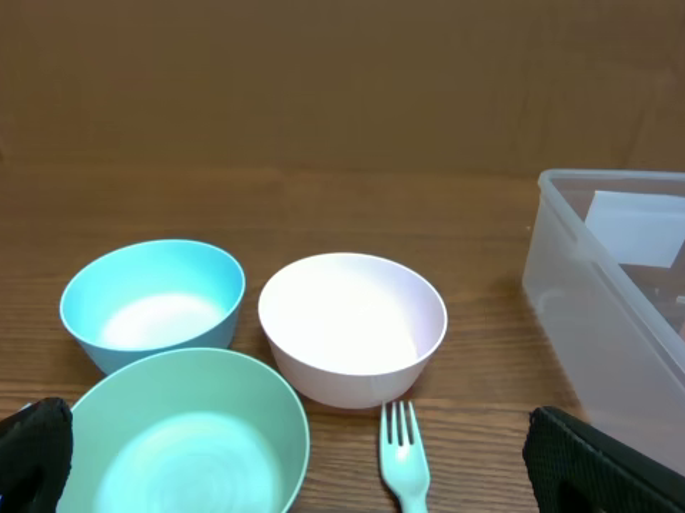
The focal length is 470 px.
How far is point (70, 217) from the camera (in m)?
0.486
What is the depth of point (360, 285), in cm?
34.3
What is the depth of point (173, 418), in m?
0.267
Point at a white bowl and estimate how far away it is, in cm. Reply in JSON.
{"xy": [353, 312], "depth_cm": 34.5}
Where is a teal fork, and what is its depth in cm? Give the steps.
Location: (404, 462)
Endpoints: (380, 457), (425, 457)
Apparent size = 425 - 380 = 45 px
Actual size: about 2.4 cm
Distance from the camera = focal length * actual size / apparent size = 470 * 2.4 / 45 = 25.1 cm
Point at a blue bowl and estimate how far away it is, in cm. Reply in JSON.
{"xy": [150, 301], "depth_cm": 36.0}
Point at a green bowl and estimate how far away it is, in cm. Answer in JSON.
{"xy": [191, 435], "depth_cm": 26.3}
